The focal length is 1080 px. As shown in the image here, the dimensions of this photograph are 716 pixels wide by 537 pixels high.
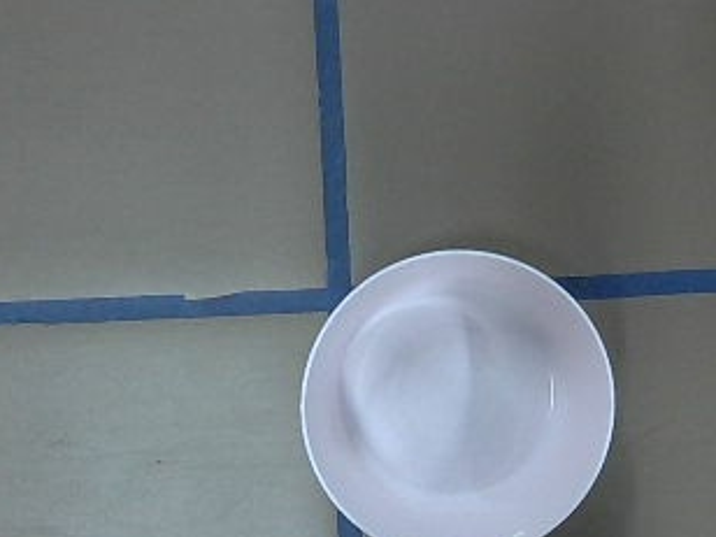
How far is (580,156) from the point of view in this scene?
448mm

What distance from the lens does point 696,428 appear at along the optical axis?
448mm

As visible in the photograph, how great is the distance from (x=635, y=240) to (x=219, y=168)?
0.576 feet

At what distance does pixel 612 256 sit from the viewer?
0.448 meters

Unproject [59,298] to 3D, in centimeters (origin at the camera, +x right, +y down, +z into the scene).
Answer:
(-12.3, 1.3, 45.6)

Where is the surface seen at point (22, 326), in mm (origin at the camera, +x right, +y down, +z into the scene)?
(-139, 25, 456)

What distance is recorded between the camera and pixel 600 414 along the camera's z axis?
40.8 centimetres

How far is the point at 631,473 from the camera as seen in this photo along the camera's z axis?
449mm

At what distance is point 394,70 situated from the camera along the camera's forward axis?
45.0 cm

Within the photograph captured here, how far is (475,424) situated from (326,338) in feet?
0.266

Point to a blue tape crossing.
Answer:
[345, 294]

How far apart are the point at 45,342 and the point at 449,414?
0.171 m

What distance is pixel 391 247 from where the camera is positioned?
0.451 meters

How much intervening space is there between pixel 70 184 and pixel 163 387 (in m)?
0.091

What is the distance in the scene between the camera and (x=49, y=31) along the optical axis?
1.491 feet
